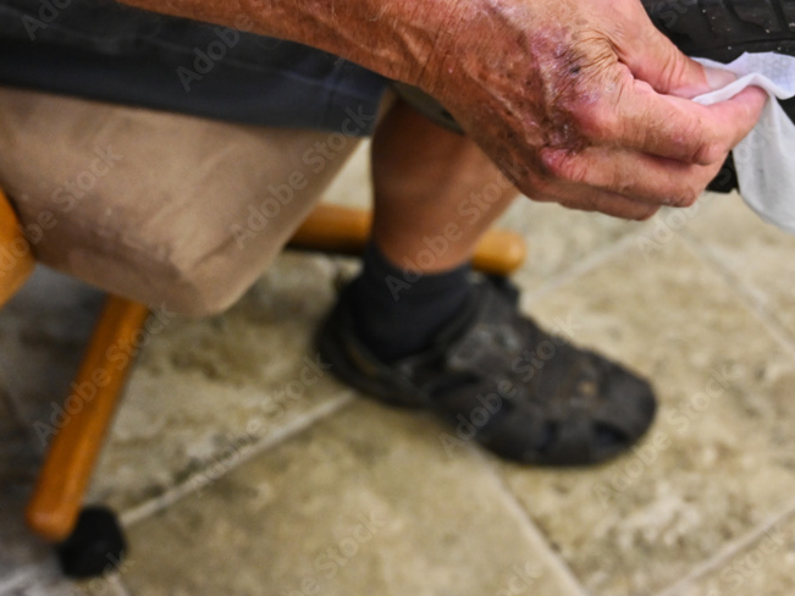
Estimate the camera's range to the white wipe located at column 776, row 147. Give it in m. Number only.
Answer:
0.811
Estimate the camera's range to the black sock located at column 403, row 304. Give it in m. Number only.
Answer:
1.046
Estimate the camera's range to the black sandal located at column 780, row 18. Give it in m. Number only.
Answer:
0.778
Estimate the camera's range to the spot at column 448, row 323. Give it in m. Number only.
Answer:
1.076
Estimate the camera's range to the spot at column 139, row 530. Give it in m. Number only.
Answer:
1.042
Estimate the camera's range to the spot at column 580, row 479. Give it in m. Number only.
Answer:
1.096
